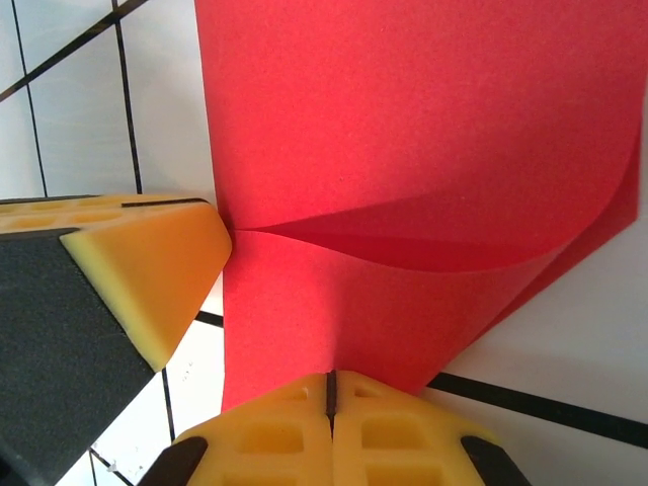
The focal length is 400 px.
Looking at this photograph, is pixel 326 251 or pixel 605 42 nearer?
pixel 605 42

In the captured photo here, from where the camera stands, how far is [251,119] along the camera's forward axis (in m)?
0.098

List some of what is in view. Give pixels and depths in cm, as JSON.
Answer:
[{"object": "paper", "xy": [405, 133], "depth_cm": 7.3}]

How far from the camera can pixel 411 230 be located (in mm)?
76

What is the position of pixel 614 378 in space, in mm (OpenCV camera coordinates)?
(44, 20, 60)

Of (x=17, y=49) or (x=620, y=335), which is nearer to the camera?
(x=620, y=335)

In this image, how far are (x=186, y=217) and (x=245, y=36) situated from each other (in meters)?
0.045

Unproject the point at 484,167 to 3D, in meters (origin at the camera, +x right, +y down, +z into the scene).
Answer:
(0.026, -0.013, 0.065)

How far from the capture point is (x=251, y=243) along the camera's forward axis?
105mm

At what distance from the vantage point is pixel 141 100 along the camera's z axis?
131mm

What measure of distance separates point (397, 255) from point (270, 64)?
0.053 metres

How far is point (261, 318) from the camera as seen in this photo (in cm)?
10.6

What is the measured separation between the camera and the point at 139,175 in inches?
5.51

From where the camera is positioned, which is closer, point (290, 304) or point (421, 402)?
point (421, 402)

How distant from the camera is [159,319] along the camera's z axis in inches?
3.38

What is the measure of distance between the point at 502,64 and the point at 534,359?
1.89 inches

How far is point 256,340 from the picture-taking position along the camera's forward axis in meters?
0.110
